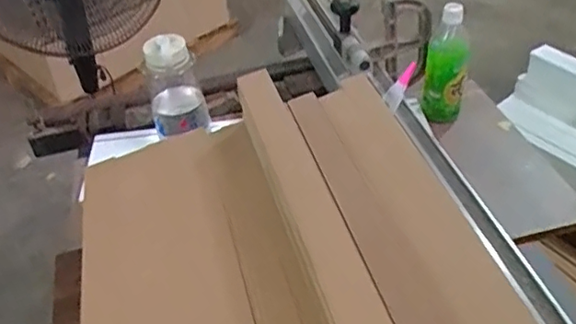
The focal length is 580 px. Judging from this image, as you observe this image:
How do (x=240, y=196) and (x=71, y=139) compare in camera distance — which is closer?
(x=240, y=196)

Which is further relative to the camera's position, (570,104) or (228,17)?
(228,17)

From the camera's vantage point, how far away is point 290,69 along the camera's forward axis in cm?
112.7

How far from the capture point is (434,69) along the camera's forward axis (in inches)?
36.59

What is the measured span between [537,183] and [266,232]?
1.714 ft

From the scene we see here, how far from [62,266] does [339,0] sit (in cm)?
57.2

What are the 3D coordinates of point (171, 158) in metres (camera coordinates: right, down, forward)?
(-0.141, -0.004, 0.699)

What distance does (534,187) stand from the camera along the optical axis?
92.1 centimetres

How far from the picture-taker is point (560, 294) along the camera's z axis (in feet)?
3.170

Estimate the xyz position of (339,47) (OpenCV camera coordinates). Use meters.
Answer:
(0.086, -0.191, 0.962)

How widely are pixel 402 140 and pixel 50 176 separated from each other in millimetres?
2168

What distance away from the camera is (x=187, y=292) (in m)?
0.604

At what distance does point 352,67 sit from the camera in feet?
3.040

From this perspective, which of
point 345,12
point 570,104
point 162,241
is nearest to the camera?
point 162,241

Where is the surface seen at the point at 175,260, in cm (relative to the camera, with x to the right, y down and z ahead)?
(-11.5, 10.0, 59.0)

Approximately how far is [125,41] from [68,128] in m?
0.238

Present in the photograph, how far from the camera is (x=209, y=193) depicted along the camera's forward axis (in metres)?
0.619

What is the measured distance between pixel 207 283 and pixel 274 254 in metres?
0.077

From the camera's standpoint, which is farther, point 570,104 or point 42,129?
point 570,104

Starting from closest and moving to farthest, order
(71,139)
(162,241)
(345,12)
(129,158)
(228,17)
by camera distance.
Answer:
1. (162,241)
2. (129,158)
3. (345,12)
4. (71,139)
5. (228,17)

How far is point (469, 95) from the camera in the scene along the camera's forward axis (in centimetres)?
104.5

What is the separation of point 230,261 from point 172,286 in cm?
6.4

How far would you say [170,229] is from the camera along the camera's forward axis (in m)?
0.590
